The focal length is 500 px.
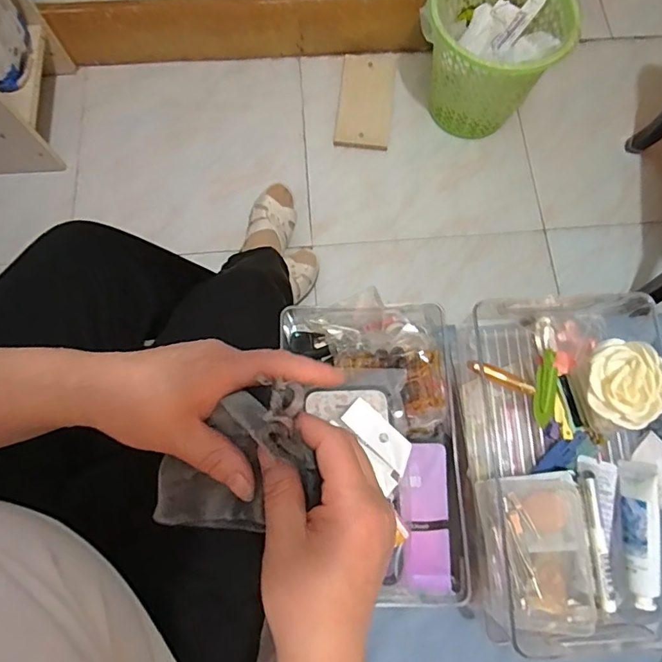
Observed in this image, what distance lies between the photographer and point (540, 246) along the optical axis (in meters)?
1.039

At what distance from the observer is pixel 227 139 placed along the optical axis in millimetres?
1102

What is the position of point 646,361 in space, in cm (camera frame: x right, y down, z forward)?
(25.2, 2.4, 39.3)

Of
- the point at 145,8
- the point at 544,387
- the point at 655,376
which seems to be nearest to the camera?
the point at 655,376

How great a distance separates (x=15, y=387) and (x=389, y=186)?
929 mm

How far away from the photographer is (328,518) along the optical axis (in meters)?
0.253

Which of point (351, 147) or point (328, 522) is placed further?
point (351, 147)

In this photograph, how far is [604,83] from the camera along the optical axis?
1166 mm

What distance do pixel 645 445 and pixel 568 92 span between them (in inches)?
38.78

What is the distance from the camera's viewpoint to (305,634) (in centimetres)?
24.2

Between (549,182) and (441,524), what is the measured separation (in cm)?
89.5

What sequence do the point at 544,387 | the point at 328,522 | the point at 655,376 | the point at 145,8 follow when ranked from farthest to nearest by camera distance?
1. the point at 145,8
2. the point at 544,387
3. the point at 655,376
4. the point at 328,522

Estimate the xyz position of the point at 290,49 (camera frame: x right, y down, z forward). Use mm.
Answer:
(-96, -667, 1137)

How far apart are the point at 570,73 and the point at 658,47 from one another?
267 millimetres

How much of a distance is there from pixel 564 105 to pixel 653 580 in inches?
42.68

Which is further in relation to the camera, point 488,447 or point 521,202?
point 521,202

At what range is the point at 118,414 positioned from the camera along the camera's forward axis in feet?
0.932

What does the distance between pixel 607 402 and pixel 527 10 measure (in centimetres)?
88.3

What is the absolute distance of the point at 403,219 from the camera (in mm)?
1060

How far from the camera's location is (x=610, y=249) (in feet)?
3.345

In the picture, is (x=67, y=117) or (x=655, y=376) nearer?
(x=655, y=376)

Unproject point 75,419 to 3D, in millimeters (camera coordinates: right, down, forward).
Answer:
(-143, 49, 287)

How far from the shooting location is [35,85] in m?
0.975
